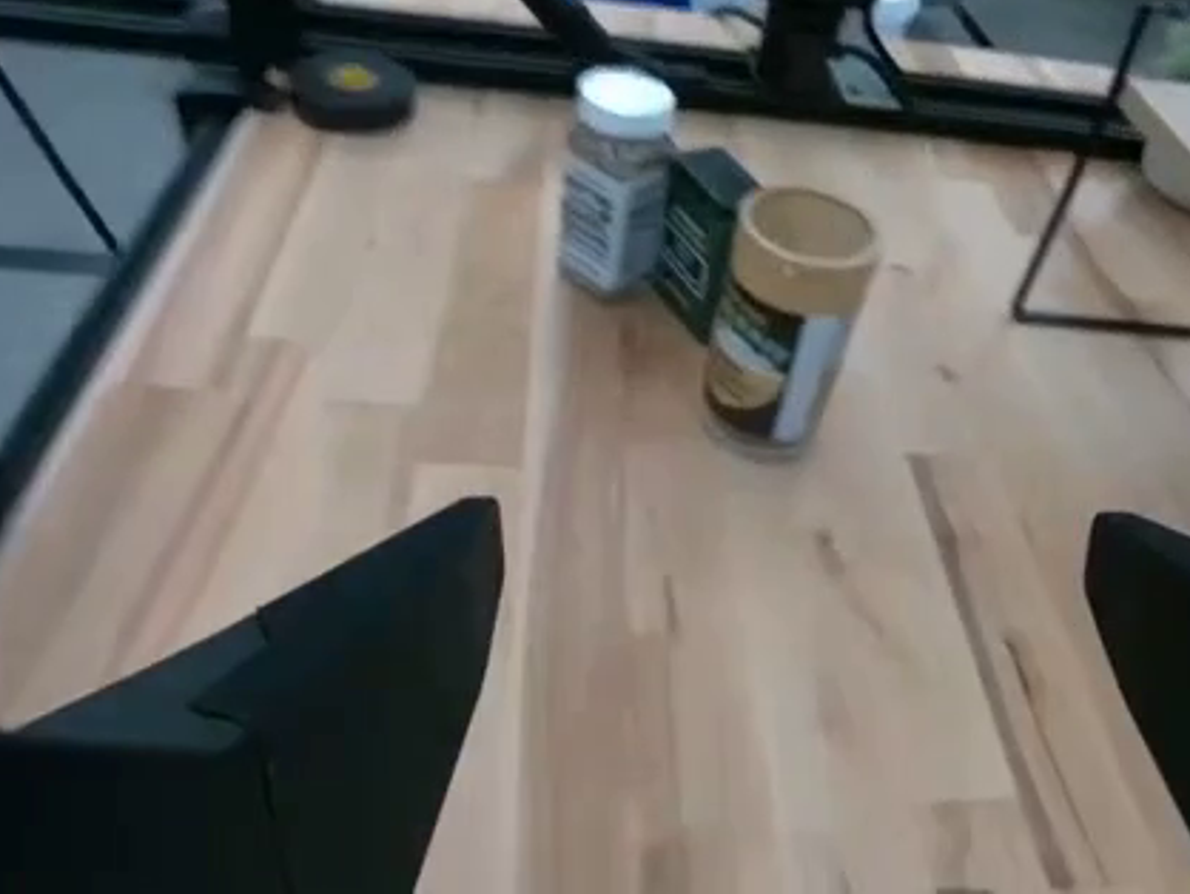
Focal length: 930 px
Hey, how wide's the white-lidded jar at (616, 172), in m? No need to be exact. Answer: 0.05 m
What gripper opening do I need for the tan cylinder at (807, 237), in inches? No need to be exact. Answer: 2 in
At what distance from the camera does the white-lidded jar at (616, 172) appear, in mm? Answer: 439 mm
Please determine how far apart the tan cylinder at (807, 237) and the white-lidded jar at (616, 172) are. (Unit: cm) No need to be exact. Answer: 11 cm
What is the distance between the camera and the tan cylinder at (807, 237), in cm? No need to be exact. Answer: 38 cm
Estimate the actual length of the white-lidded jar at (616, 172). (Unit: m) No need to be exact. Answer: 0.11 m
